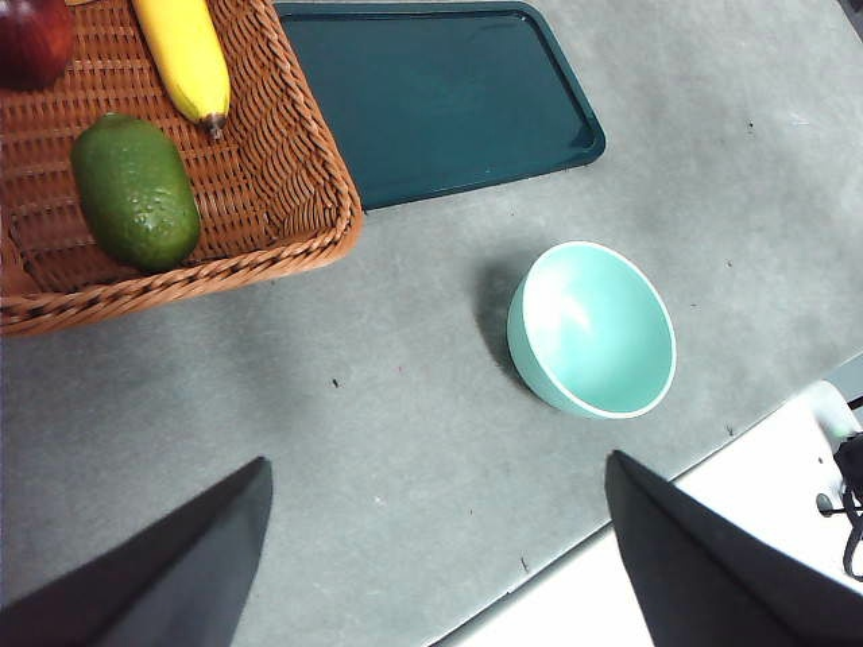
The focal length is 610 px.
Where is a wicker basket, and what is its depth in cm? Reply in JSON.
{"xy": [290, 175], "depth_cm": 35.7}
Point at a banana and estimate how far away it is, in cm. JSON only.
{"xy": [181, 54], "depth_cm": 34.2}
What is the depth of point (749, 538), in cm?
8.7
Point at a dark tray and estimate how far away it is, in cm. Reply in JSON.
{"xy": [432, 103], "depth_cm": 47.1}
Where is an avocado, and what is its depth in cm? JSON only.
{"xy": [136, 192], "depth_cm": 28.9}
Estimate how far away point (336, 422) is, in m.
0.355
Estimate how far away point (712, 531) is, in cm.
8.8
